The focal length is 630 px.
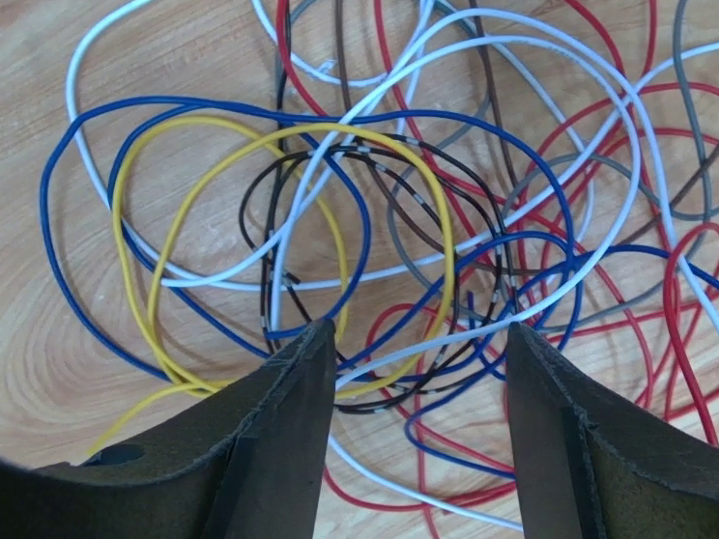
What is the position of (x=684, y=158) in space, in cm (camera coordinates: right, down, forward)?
(10.2, -3.5, 18.7)

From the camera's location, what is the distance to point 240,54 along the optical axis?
176 mm

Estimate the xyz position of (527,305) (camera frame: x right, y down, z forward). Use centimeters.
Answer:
(5.2, 1.1, 19.1)

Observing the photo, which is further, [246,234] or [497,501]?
[497,501]

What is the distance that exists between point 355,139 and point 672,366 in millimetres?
131

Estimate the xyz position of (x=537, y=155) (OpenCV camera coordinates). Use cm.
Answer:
(4.9, -3.1, 16.7)

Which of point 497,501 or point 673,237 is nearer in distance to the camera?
point 673,237

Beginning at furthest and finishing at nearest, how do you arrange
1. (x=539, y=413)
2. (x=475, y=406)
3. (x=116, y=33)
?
(x=475, y=406) > (x=116, y=33) > (x=539, y=413)

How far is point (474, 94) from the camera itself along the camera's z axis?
18.0cm

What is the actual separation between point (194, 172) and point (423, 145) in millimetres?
66

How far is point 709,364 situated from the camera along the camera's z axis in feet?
0.667

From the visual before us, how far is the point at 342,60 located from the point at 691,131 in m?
0.109

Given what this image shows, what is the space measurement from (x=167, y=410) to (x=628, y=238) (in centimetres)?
15.4

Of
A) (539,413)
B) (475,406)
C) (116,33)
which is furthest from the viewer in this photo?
(475,406)

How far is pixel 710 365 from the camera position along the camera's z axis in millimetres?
203

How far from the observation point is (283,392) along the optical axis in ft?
0.325

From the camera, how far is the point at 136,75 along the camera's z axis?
177 millimetres

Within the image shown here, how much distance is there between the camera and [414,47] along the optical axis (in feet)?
0.552

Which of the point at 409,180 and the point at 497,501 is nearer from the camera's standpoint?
the point at 409,180

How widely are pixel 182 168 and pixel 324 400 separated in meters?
0.087

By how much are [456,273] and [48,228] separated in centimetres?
11.4

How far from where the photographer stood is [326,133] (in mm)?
176

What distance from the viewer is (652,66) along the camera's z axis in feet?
0.590
